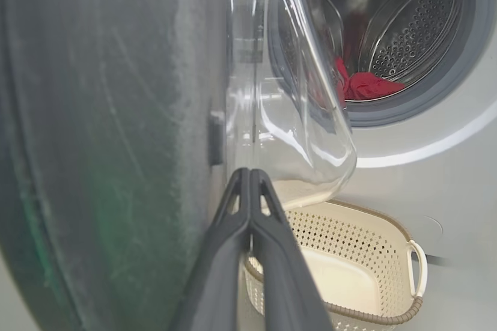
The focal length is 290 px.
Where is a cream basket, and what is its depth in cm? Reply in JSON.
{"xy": [358, 245], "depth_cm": 54.1}
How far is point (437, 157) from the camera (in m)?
0.460
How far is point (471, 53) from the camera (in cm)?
39.0
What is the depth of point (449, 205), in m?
0.505
